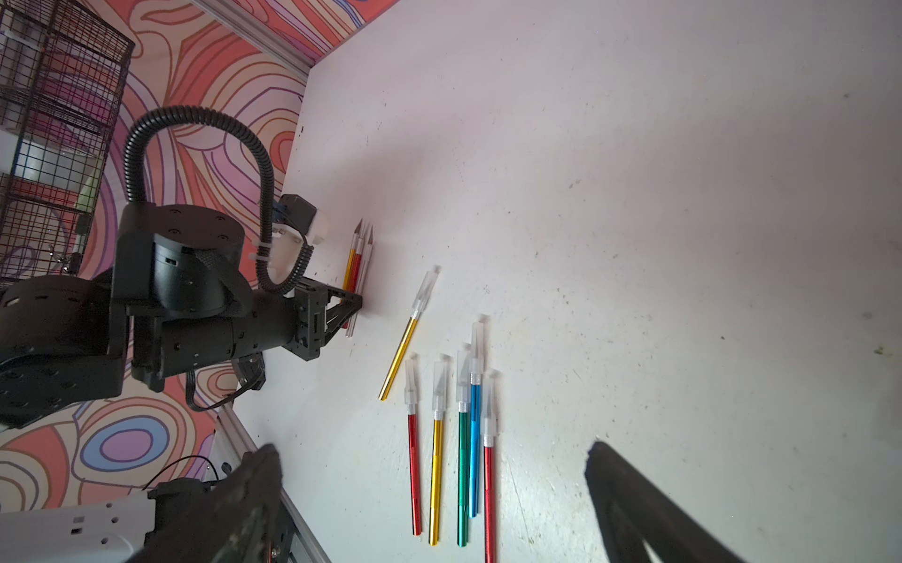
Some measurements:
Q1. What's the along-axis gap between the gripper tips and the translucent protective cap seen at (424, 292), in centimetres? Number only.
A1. 23.4

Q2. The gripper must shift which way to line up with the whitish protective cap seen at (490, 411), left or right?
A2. right

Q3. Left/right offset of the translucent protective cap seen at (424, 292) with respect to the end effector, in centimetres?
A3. 1.5 left

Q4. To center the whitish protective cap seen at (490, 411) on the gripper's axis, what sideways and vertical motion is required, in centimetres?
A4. 4.2 right; 11.4 down

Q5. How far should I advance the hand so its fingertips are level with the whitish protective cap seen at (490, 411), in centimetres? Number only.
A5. 12.2

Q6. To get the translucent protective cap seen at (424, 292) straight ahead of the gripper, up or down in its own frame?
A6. down

